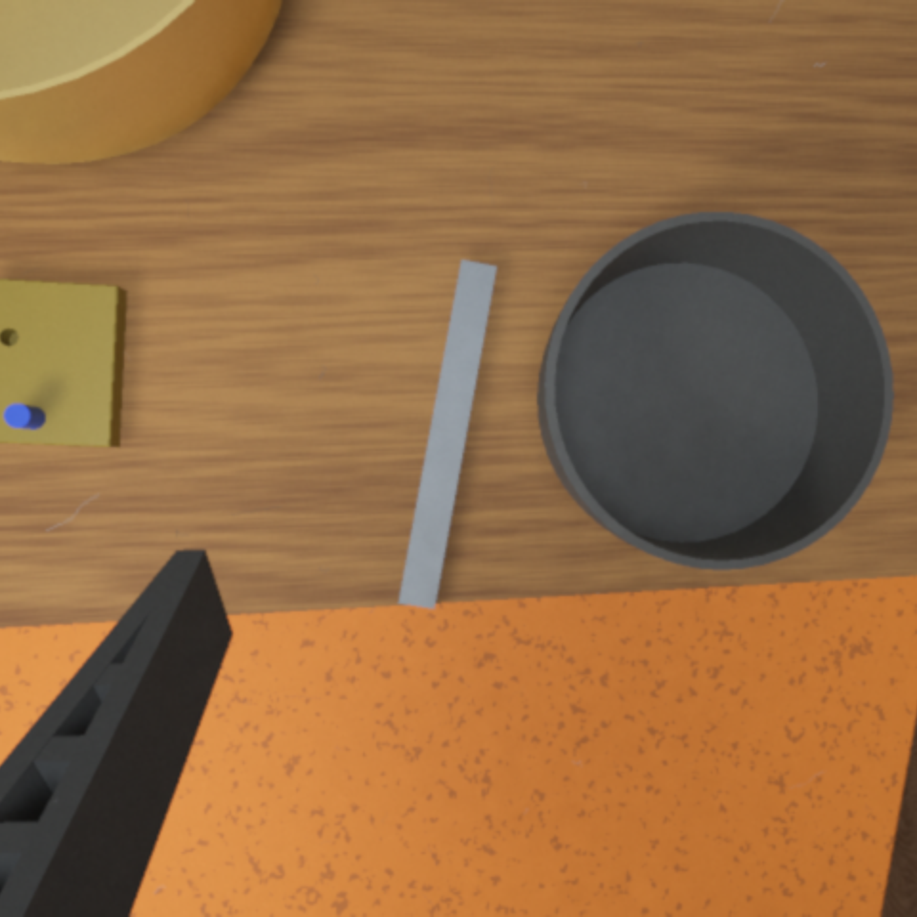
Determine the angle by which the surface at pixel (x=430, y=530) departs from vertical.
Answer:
Around 90°
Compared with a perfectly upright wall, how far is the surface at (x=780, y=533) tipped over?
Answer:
Around 2°
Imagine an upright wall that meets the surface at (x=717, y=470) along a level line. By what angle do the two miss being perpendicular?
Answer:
Around 0°
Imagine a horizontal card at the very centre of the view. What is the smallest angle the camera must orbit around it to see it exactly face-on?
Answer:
Around 1°
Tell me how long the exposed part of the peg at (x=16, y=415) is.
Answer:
Around 0.5 in
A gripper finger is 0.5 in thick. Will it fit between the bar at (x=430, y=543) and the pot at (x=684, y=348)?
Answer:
Yes
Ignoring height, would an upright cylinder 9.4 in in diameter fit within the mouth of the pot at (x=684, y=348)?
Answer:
No
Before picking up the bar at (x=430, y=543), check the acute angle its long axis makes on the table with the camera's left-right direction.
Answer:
Around 80°
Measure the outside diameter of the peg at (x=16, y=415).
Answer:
Around 0.4 in
